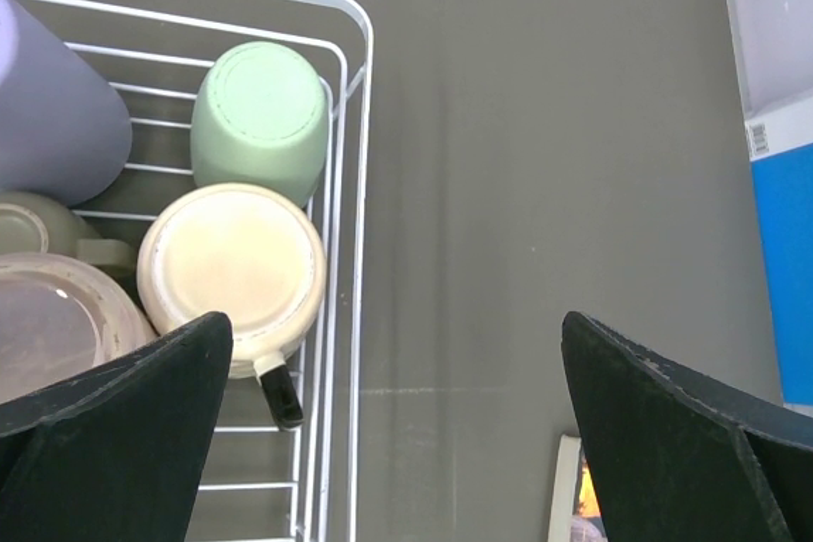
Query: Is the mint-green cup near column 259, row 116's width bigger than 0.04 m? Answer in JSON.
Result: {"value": true}
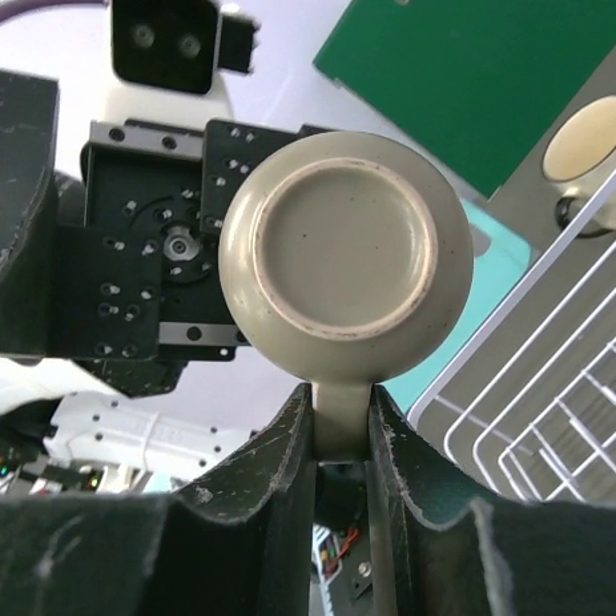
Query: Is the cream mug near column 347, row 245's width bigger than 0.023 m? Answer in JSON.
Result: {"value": true}
